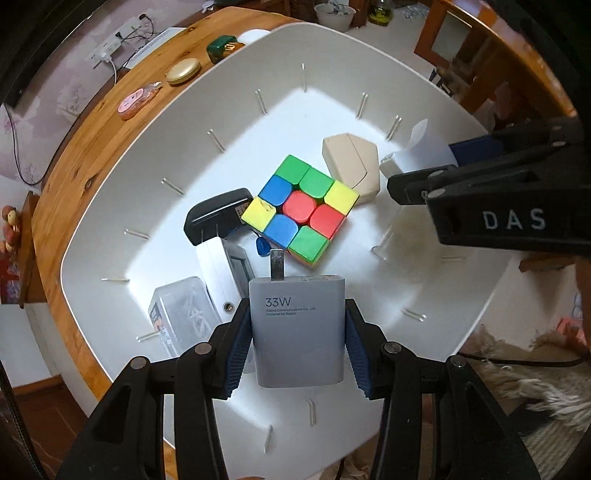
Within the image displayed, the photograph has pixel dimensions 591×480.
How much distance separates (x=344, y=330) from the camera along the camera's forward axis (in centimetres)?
9.7

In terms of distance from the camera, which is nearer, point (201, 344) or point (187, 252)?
point (201, 344)

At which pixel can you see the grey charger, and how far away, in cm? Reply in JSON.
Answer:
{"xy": [297, 328], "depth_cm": 9.3}

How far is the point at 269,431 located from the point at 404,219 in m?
0.233

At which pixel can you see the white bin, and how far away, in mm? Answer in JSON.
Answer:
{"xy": [110, 192], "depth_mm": 125}

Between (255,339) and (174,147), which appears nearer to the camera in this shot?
(255,339)

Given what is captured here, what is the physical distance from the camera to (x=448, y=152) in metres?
0.117

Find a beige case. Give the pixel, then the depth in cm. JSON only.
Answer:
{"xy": [352, 168], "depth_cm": 16.5}

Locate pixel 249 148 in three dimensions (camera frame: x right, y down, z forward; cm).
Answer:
(-4.4, -9.3, 19.8)

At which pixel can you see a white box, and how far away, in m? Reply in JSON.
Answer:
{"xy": [225, 273], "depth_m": 0.132}

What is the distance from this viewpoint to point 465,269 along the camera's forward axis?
0.438ft

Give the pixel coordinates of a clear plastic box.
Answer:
(181, 314)

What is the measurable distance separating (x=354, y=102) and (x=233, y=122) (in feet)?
0.384

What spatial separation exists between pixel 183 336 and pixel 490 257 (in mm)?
202

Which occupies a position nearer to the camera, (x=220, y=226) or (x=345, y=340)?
(x=345, y=340)

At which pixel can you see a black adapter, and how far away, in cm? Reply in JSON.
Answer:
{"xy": [216, 215], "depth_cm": 15.9}

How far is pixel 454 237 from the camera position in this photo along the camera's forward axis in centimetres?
6.1

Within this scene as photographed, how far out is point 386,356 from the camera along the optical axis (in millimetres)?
67

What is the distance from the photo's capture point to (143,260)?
192mm

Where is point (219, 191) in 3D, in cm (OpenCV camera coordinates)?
(-7.0, -5.0, 19.5)

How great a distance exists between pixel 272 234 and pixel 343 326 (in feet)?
0.220

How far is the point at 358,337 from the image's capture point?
7.9 centimetres

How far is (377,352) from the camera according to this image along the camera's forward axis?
0.071 m
